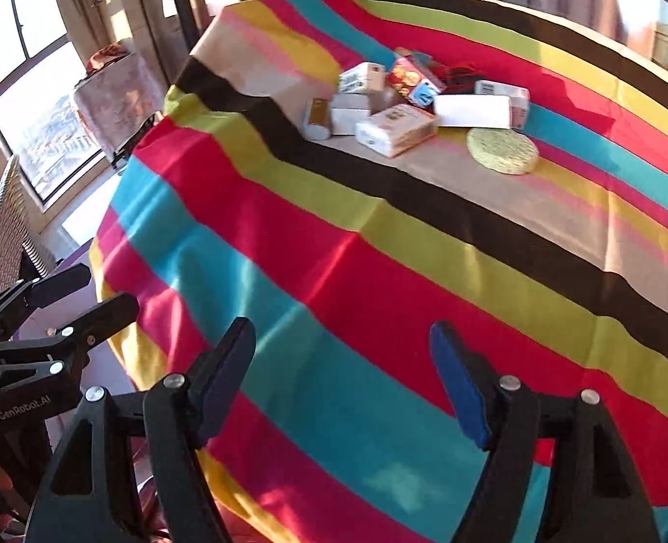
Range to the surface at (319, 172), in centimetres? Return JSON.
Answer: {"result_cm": 26.9}
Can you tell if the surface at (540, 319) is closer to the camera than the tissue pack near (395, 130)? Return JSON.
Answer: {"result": true}
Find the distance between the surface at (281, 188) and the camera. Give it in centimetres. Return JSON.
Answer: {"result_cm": 26.3}
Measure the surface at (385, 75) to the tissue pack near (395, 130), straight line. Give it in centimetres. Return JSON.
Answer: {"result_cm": 8.9}
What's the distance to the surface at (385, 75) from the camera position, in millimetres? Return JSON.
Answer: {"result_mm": 281}
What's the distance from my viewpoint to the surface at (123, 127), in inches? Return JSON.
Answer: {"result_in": 46.4}
